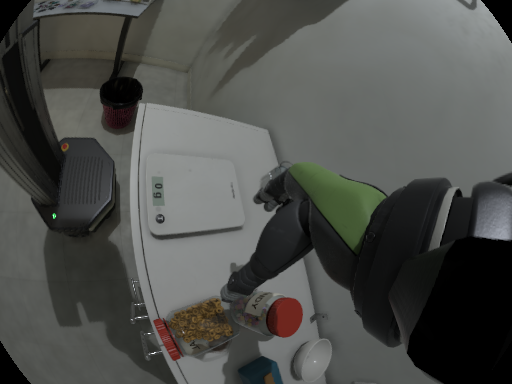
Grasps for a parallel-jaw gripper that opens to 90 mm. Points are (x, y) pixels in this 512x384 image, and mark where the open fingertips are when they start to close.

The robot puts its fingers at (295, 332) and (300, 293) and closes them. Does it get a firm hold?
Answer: No

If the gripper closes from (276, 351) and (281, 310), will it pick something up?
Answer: No

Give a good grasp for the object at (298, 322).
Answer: [[270, 337], [282, 294]]

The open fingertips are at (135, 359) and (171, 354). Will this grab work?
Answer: No

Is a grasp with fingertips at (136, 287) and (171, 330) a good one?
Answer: No

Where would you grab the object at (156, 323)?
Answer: [[156, 342], [179, 334]]

